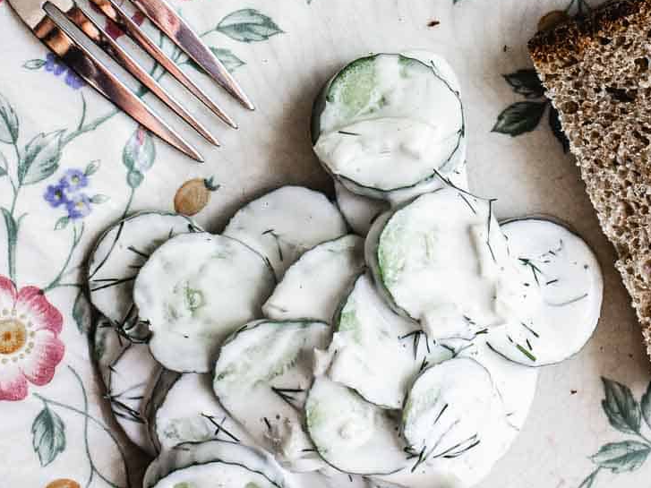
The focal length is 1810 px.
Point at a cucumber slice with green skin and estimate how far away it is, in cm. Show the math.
Pixel: (449, 265)
Opposite edges: (393, 213), (515, 320)
Size in the image = √((515 - 393)² + (320 - 213)²) = 162 px
Actual size ≈ 3.7 cm
Depth = focal length · actual size / size in the image = 1810 · 3.7 / 162 = 41.3 cm
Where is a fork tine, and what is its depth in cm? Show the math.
Pixel: (107, 81)
Opposite edges: (40, 21), (201, 160)
Size in the image = √((201 - 40)² + (160 - 21)²) = 213 px
Actual size ≈ 5.0 cm
Depth = focal length · actual size / size in the image = 1810 · 5.0 / 213 = 42.5 cm
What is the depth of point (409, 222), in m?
0.41
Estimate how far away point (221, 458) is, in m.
0.42
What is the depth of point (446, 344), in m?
0.41
